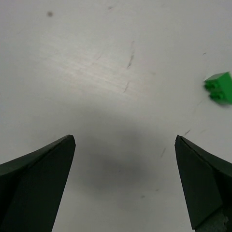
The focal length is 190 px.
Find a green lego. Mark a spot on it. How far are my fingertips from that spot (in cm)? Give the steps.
Where the fingertips would meet: at (124, 140), depth ≈ 14.9 cm
Green lego: at (224, 89), depth ≈ 24.1 cm
Ahead = object depth − fingertip depth = 24.1 − 14.9 = 9.2 cm
Right of the fingertips ≈ 12.3 cm
Down from the fingertips ≈ -5.5 cm
Straight-line distance = √(ahead² + right² + down²) = √(9.2² + 12.3² + (-5.5)²) = 16.3 cm
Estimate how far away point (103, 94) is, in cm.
24.6
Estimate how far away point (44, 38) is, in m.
0.23
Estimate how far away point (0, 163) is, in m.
0.24
